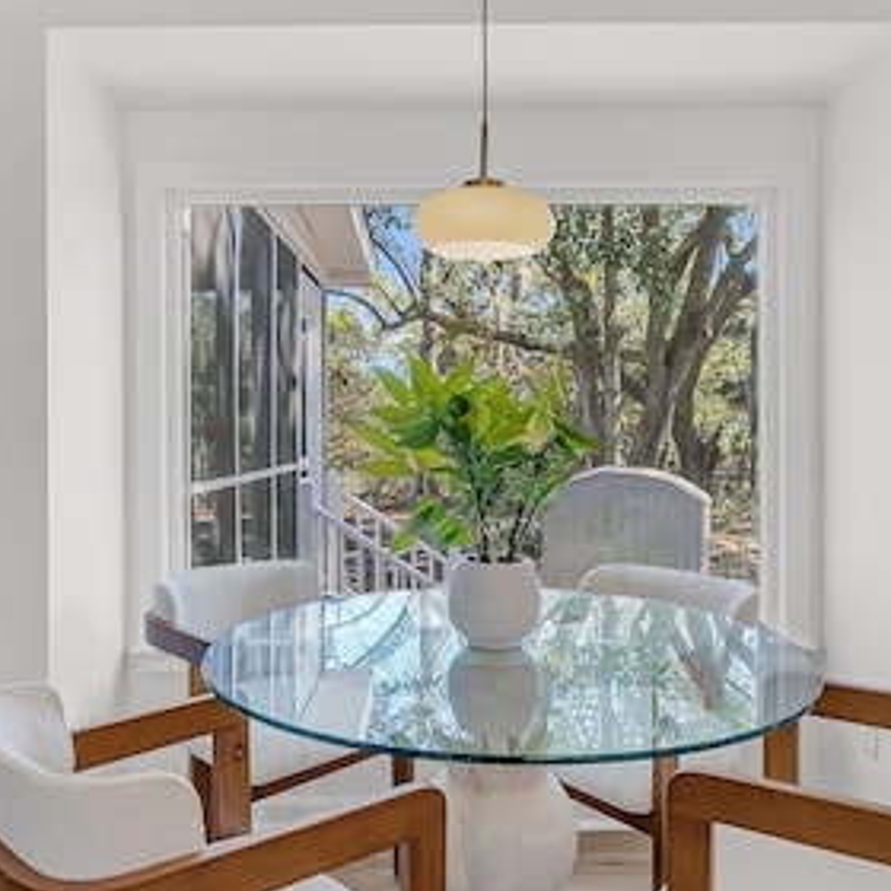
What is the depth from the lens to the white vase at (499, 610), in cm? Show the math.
Edge pixels: (447, 603), (541, 603)
Actual size across the line of sight ≈ 16.7 cm
Size in pixels = 541 − 447 = 94 px
Focal length ≈ 1000 px
Depth = focal length × actual size ÷ size in pixels = 1000 × 16.7 ÷ 94 = 177.7 cm
